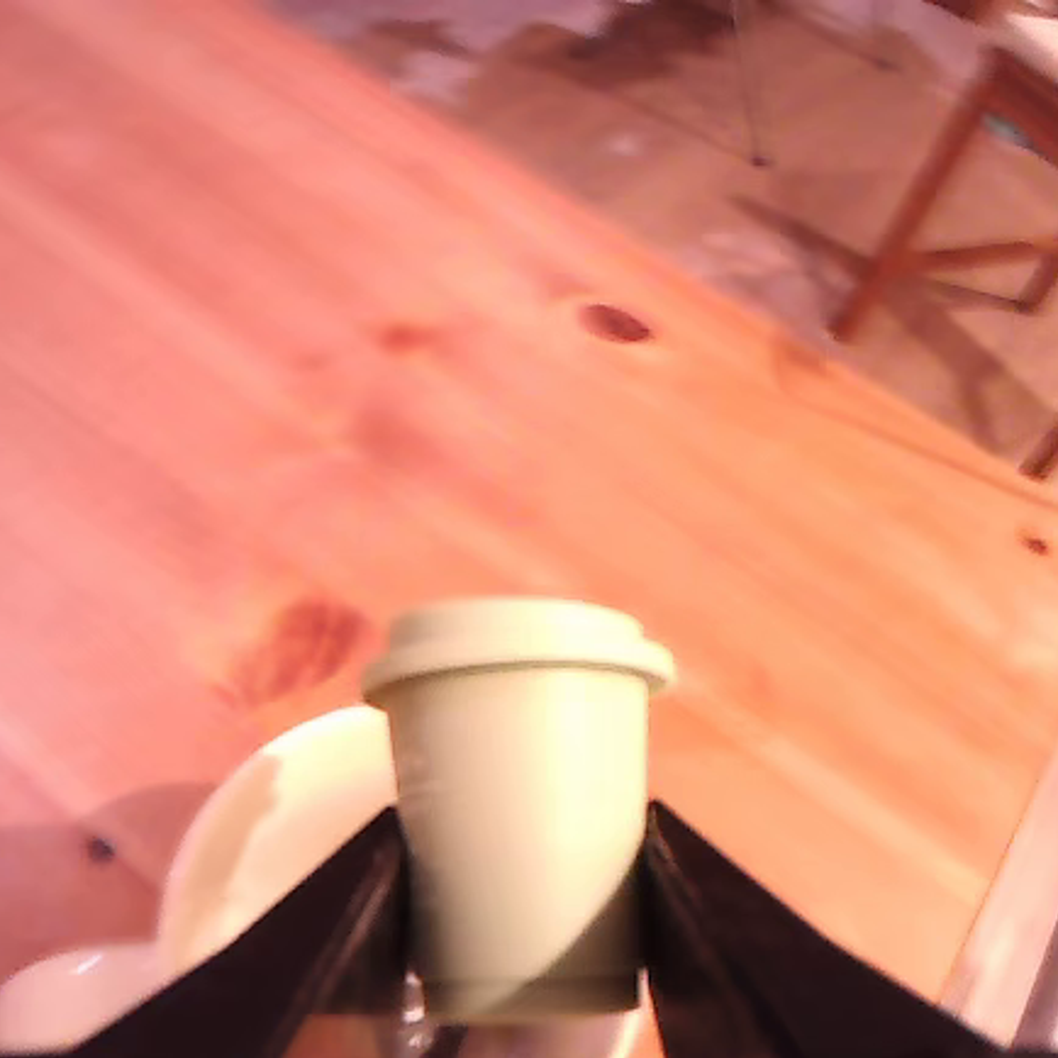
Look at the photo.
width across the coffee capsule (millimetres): 27
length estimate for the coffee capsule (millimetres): 43
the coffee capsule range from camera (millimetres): 113
